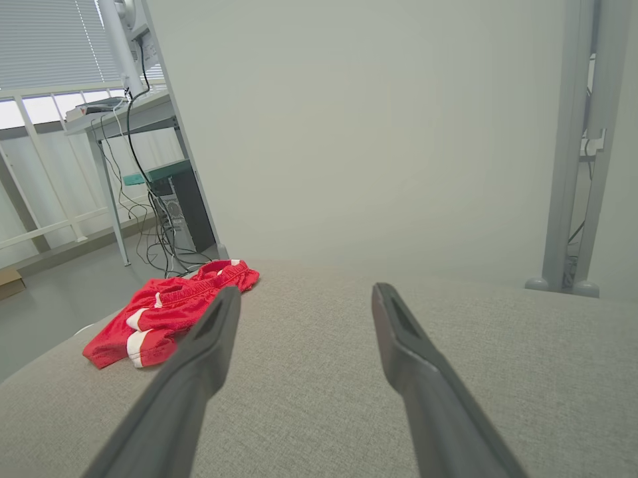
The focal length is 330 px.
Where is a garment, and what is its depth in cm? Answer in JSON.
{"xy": [164, 311], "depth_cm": 39.0}
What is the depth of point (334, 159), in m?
0.76
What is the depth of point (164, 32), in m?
0.91
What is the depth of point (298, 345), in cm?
33.5
